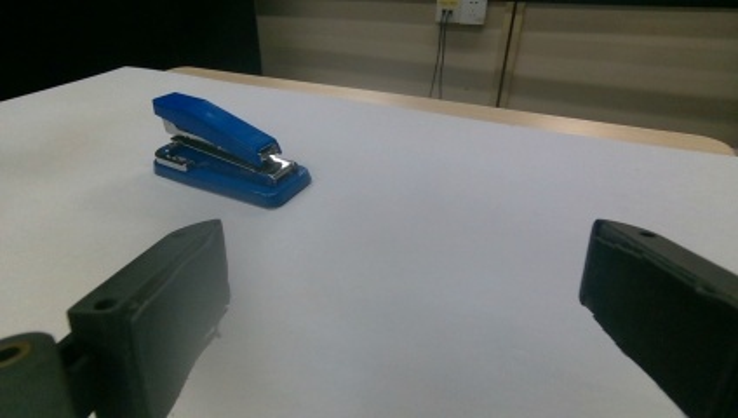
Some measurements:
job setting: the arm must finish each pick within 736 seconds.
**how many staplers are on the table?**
just one

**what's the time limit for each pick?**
each pick has to be done within 736 seconds.

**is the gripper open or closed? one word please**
open

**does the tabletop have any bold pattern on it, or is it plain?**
it's plain white with no bold pattern.

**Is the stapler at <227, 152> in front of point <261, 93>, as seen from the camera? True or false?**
True

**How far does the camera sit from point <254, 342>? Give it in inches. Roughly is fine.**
7

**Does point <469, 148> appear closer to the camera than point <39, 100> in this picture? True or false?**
True

